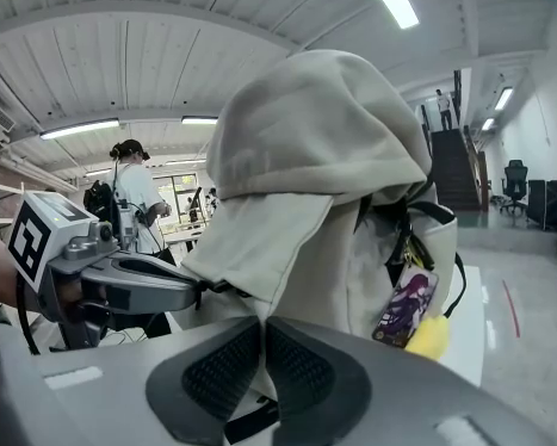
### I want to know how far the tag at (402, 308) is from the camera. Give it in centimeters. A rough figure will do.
15

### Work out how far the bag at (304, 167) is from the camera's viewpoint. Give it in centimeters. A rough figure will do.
13

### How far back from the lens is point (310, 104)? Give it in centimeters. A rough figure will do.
13

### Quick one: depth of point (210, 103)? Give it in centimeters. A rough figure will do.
264

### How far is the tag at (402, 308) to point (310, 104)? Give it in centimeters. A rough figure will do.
21

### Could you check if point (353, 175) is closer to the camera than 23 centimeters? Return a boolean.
true

